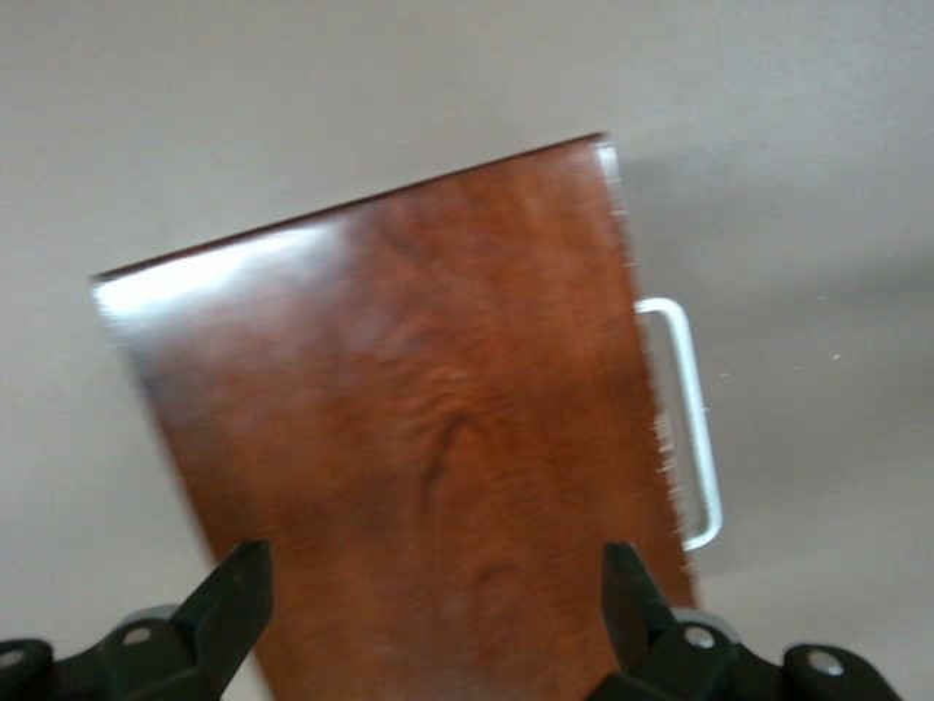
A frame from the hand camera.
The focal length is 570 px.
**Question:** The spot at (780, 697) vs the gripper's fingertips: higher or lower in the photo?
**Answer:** lower

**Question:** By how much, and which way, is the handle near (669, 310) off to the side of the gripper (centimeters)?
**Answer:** right: 17.9

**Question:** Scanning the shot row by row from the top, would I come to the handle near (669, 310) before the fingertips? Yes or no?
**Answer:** yes

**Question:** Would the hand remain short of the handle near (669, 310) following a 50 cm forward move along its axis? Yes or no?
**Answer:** no

